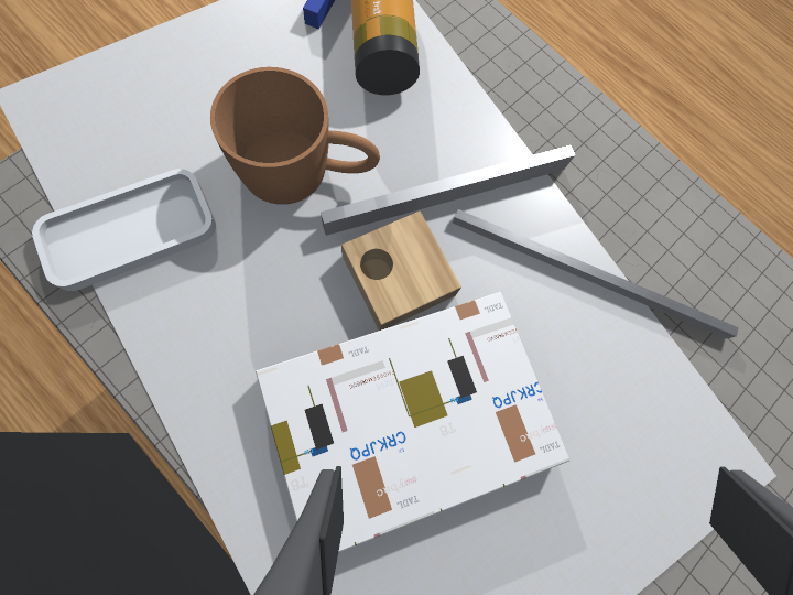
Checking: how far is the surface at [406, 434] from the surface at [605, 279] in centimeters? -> approximately 21.5 centimeters
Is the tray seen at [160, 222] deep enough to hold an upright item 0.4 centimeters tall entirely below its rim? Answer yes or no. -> yes
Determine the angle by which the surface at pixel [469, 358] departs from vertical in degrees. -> approximately 90°
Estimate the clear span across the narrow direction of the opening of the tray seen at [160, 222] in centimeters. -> approximately 5.5 centimeters
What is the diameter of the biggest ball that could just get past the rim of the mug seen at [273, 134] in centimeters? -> approximately 8.0 centimeters
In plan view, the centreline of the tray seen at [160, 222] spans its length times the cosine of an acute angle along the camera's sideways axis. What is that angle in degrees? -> approximately 26°
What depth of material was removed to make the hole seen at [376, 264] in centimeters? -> approximately 2.4 centimeters
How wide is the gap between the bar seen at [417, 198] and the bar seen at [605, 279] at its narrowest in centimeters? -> approximately 1.4 centimeters
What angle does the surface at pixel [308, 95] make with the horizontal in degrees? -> approximately 88°
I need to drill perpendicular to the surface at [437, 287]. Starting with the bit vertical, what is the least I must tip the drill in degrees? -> approximately 0°
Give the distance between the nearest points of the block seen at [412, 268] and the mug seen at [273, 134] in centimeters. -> approximately 4.8 centimeters
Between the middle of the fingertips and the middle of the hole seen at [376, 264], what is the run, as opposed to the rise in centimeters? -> approximately 14.2 centimeters
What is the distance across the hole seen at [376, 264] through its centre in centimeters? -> approximately 2.6 centimeters
